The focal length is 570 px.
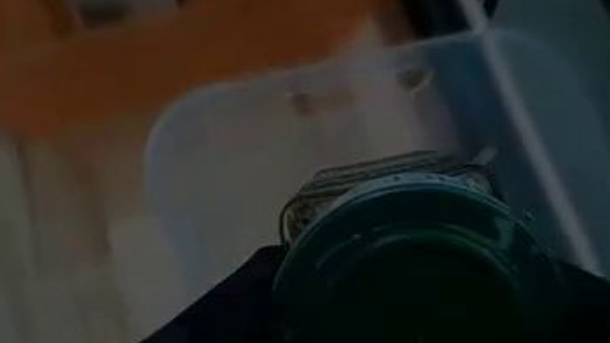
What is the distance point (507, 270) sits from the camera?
0.076 m

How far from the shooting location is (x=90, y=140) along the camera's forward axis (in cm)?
24.5

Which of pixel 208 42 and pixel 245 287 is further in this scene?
pixel 208 42

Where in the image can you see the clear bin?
(355,119)

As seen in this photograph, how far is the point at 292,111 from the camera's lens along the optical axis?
0.259 metres

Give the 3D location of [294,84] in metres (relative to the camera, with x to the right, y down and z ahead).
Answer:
(-0.004, -0.038, 0.251)

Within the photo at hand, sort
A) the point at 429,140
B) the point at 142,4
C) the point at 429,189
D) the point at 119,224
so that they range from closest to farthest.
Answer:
the point at 429,189 → the point at 142,4 → the point at 119,224 → the point at 429,140

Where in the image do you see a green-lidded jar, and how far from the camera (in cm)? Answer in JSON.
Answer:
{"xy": [406, 315], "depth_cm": 7.8}

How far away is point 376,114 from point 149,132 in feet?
0.331

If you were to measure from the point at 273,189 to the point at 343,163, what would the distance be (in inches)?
1.32

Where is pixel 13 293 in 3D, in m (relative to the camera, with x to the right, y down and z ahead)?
(-0.107, 0.045, 0.221)

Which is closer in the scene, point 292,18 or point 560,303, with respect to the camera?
point 560,303

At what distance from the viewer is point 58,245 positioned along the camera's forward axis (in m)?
0.229

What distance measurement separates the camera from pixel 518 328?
3.01 inches

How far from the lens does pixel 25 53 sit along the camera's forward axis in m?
0.193

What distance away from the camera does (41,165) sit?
0.784 feet

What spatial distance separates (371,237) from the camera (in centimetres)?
7.7

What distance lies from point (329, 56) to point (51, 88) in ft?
0.367
